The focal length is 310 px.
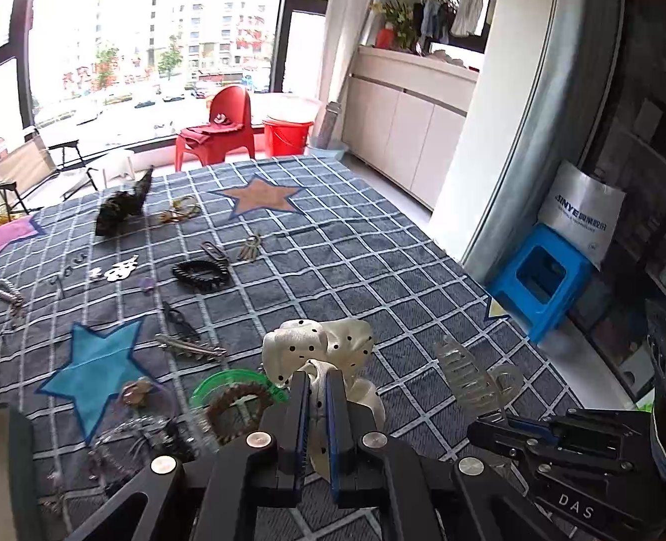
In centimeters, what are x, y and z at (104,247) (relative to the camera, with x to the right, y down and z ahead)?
(-30.0, -3.9, 32.6)

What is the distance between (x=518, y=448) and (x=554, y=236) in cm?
114.2

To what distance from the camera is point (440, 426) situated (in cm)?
22.6

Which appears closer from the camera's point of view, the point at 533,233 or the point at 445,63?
the point at 533,233

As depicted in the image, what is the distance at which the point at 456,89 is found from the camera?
1.252 meters

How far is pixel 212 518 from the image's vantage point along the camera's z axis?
0.134ft

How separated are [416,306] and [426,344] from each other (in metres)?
0.052

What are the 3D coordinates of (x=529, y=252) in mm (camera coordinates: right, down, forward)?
(792, -90, 1067)

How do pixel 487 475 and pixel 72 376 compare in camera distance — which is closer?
pixel 487 475

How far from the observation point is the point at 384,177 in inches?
78.79

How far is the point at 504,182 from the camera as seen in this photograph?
994mm

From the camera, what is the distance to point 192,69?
156.4cm

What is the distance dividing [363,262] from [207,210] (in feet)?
0.771

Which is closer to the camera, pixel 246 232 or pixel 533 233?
pixel 246 232

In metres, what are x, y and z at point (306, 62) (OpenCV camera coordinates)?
(-0.167, -1.487, 1.831)

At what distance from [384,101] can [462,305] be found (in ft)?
5.767

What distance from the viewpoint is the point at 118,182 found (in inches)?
57.21

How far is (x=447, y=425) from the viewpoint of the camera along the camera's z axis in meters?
0.227

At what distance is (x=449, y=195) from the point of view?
1.348 metres

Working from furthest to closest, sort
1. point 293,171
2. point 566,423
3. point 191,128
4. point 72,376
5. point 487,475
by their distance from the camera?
point 191,128, point 293,171, point 72,376, point 566,423, point 487,475

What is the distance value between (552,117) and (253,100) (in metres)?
1.777

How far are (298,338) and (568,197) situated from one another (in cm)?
118.3

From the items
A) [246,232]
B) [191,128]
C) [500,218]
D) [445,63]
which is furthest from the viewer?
[191,128]
